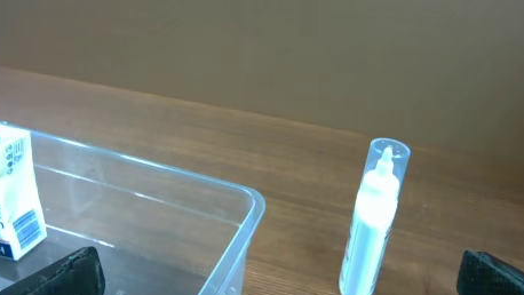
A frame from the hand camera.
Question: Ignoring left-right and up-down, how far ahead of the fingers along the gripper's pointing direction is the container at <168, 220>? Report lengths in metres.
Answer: About 0.171 m

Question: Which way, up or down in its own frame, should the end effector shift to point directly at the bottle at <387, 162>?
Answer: Down

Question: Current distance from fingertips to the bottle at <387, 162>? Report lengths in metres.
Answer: About 0.188 m

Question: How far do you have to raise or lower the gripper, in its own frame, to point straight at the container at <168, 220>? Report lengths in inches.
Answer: Down by 4.7 in

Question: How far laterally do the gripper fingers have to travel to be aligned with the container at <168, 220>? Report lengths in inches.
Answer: Left by 3.9 in

